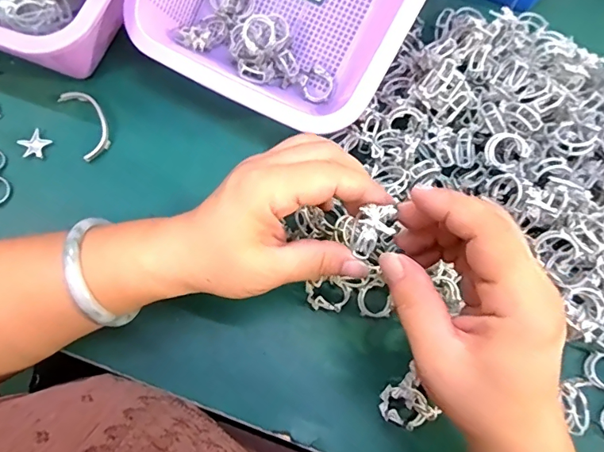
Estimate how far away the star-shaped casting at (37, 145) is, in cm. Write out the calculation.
Opposite edges: (40, 134), (22, 155)
Physical size ≈ 2.3 cm
Apparent size = sqrt((40 - 22)^2 + (155 - 134)^2) = 28 px
Focal length ≈ 450 px
Depth = focal length * physical size / apparent size = 450 * 2.3 / 28 = 37.0 cm
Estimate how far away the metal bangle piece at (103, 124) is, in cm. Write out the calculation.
Opposite edges: (67, 91), (96, 158)
Physical size ≈ 5.8 cm
Apparent size = sqrt((96 - 67)^2 + (158 - 91)^2) = 73 px
Depth = focal length * physical size / apparent size = 450 * 5.8 / 73 = 35.8 cm
